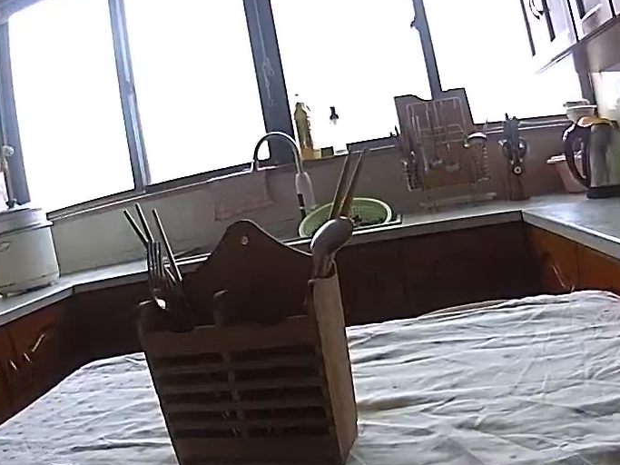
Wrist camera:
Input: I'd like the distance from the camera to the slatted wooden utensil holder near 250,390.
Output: Depth: 409 millimetres.
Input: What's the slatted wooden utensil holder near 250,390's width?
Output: Just about 155 millimetres.
